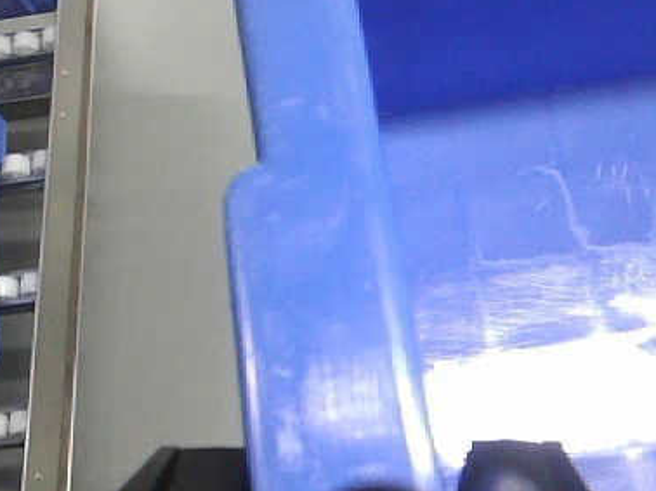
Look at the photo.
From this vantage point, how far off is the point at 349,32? Estimated at 128 millimeters.
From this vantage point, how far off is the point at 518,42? Estimated at 275 millimeters.
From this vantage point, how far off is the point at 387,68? Estimated at 282 millimeters.
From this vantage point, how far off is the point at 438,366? Estimated at 282 millimeters.
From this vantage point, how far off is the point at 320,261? Estimated at 110 millimeters.
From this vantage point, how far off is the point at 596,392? Estimated at 278 millimeters.
